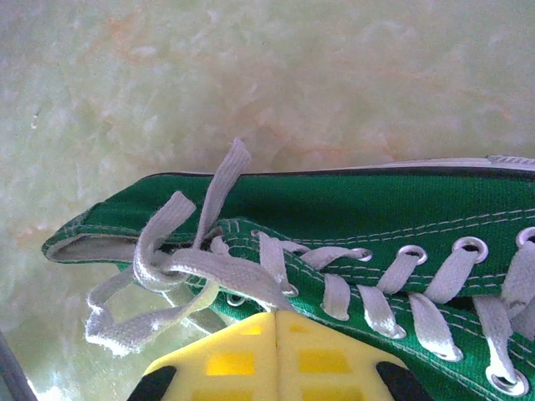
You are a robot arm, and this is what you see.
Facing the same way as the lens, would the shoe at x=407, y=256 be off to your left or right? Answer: Right
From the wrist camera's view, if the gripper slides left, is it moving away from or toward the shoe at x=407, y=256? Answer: Away from
